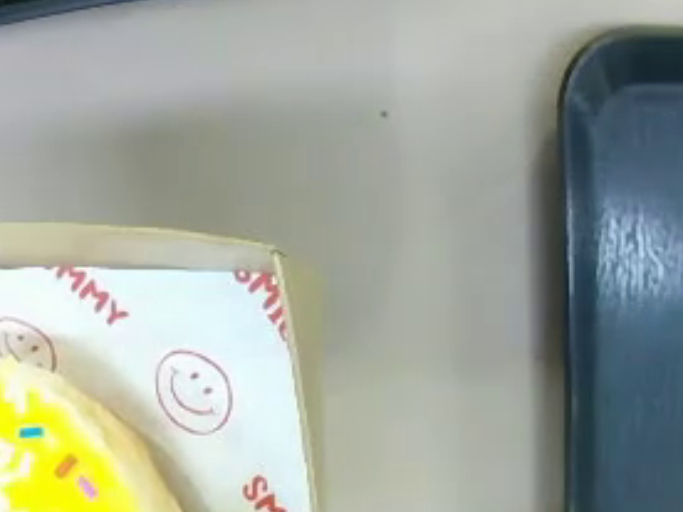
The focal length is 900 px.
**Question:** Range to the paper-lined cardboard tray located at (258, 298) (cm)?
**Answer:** 15cm

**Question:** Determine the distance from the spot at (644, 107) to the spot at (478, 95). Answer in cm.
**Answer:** 7cm

